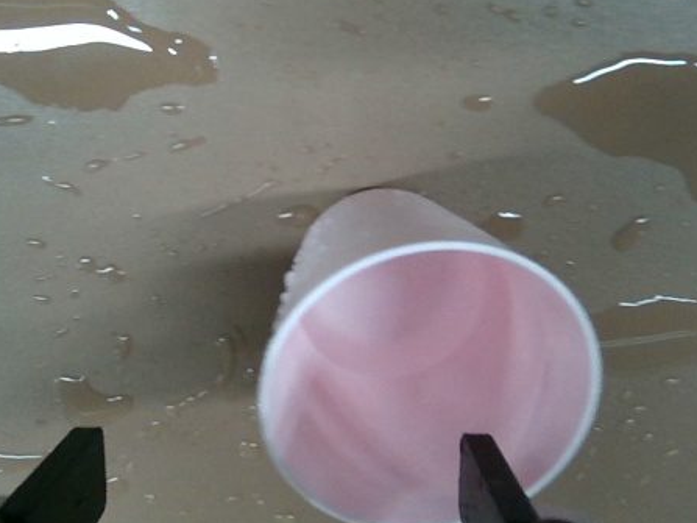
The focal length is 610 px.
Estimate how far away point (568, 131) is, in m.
0.202
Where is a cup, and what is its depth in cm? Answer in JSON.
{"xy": [421, 336], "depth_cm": 21.0}
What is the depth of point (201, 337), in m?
0.223
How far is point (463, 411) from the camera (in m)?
0.176
